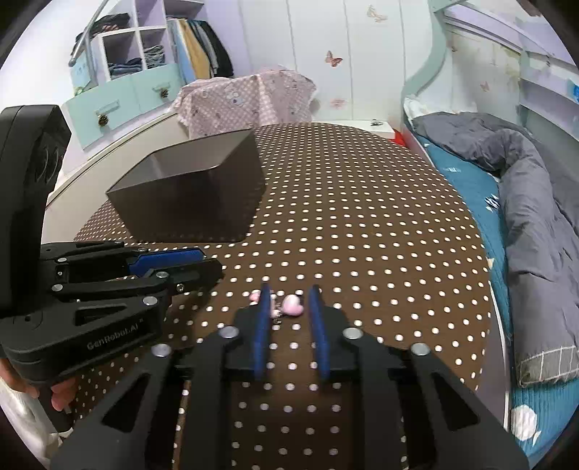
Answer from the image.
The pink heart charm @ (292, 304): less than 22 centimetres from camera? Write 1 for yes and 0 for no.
1

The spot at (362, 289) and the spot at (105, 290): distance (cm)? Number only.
14.2

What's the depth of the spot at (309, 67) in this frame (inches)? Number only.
49.6

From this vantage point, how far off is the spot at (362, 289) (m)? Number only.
0.133

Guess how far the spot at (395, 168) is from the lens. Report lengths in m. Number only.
0.240

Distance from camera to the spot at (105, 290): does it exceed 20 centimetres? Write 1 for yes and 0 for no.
0

